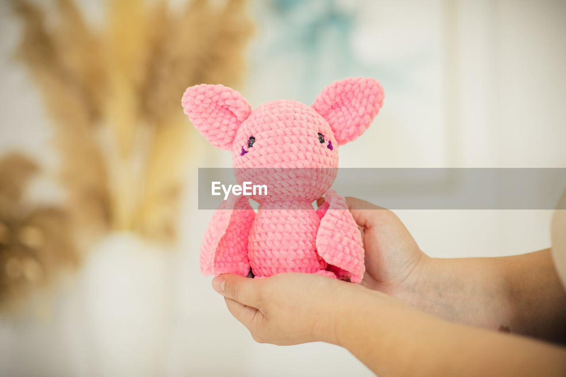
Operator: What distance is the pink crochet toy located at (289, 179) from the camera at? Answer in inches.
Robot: 15.6
